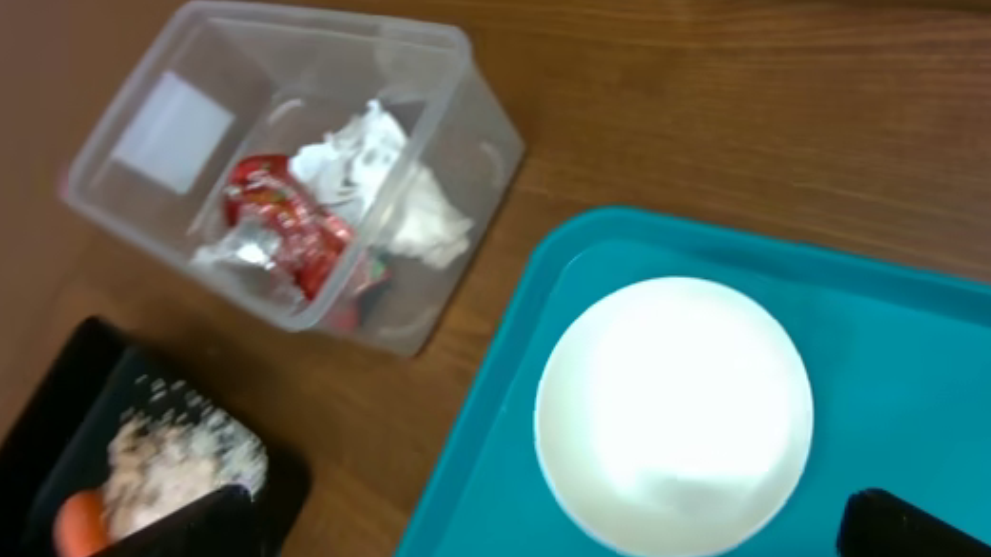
**How far into the scene is the bowl at (676, 398), counting from the camera in centimeters?**
27.9

**Could you tell me how far to the left or right the bowl at (676, 398) is from the fingers in centimeters? Count right as positive.**
+5.6

**State the lateral offset of the teal tray at (988, 384) with respect to the gripper tips. I need it in centimeters. Count right as positive.**
+18.3

